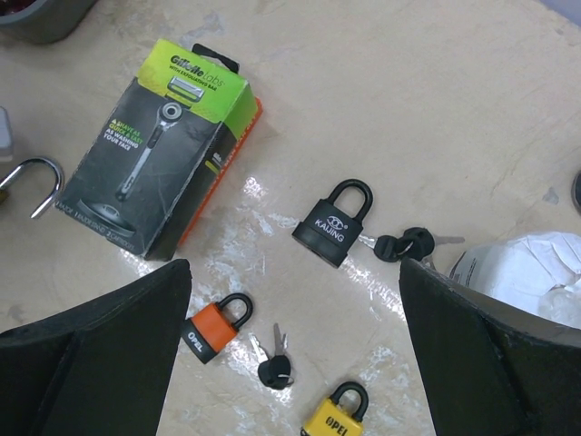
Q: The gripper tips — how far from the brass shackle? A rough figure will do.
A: ~0.36 m
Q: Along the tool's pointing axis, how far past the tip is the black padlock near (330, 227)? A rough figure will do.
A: ~0.14 m
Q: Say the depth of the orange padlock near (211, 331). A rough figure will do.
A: ~0.34 m
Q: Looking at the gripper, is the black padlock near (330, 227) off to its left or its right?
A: right
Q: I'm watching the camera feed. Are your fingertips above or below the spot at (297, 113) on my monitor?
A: below
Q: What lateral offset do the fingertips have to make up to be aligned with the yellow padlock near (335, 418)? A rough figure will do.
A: right: 0.04 m
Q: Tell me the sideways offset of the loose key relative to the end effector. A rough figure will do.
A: left: 0.02 m
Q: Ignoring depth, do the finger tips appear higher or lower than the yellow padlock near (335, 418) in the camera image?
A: higher
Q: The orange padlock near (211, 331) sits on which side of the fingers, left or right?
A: left
